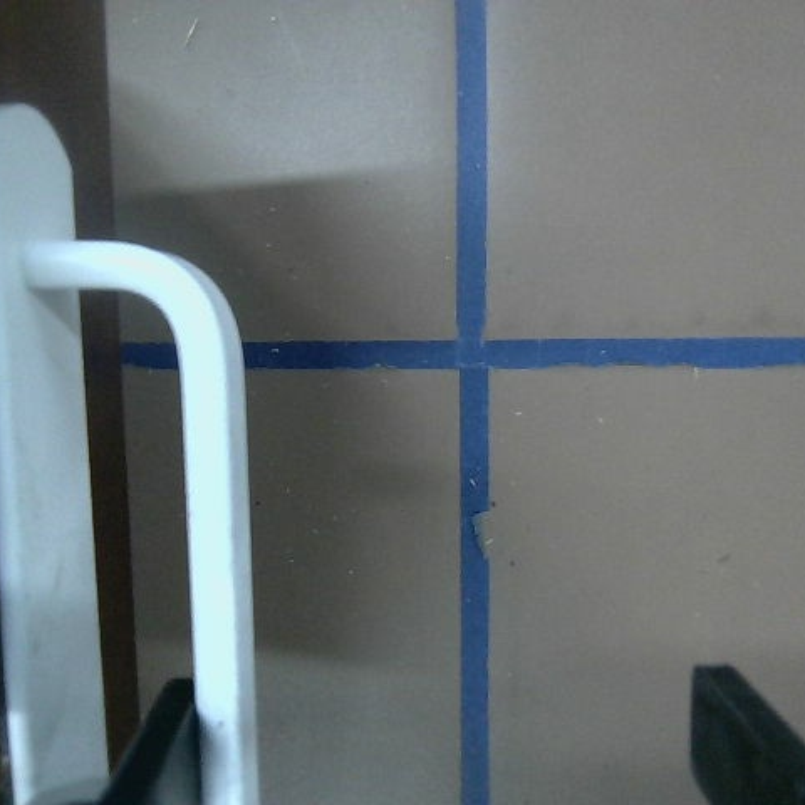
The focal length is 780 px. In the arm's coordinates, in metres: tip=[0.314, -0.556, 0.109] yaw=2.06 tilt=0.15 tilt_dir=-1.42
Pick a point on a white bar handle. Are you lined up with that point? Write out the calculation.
White bar handle: at (36, 269)
Going straight down, the gripper lands at: (474, 554)
Offset right in the image ≈ -0.068 m
Offset up in the image ≈ 0.084 m
Image right, in the arm's axes = (cos(yaw), sin(yaw)) = (cos(2.06), sin(2.06)) = (-0.470, 0.883)
Image up, in the arm's axes = (-sin(yaw), cos(yaw)) = (-0.883, -0.470)
Move = offset right · image right + offset up · image up = -0.068 · (-0.470, 0.883) + 0.084 · (-0.883, -0.470) = (-0.042, -0.100) m
New position = tip + move = (0.314, -0.556) + (-0.042, -0.100) = (0.272, -0.656) m
Distance to move = √((-0.042)² + (-0.100)²) = 0.108 m
Lined up (within 0.02 m)? 0.108 ≥ 0.02, so no
